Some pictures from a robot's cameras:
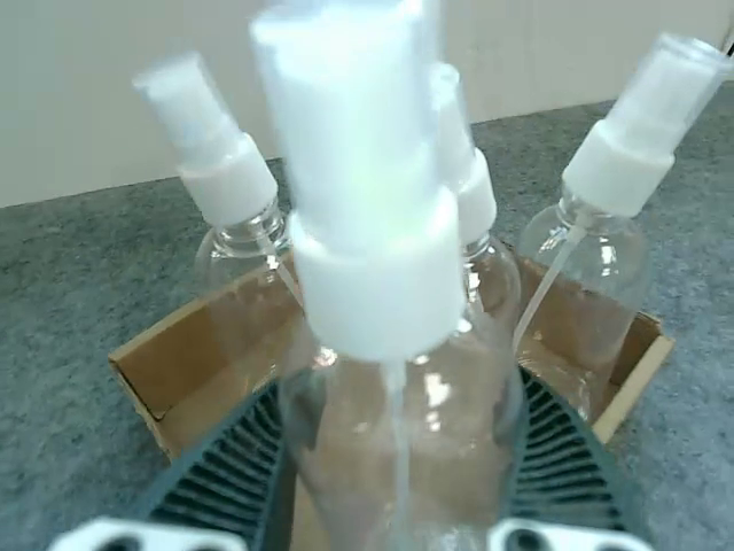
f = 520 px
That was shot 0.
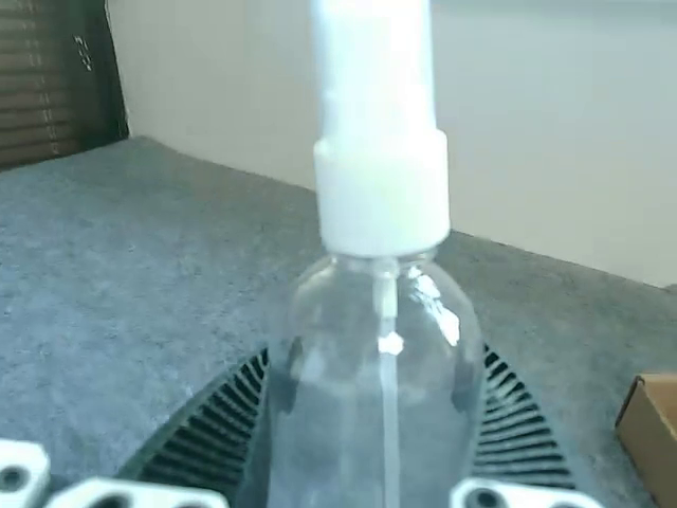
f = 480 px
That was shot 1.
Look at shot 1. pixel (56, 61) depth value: 64 cm
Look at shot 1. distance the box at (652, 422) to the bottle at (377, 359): 21 cm
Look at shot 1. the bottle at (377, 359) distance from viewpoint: 11 cm
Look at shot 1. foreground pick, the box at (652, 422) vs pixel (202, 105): The box at (652, 422)
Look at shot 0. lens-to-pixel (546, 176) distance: 34 cm
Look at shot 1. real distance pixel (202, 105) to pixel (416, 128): 59 cm
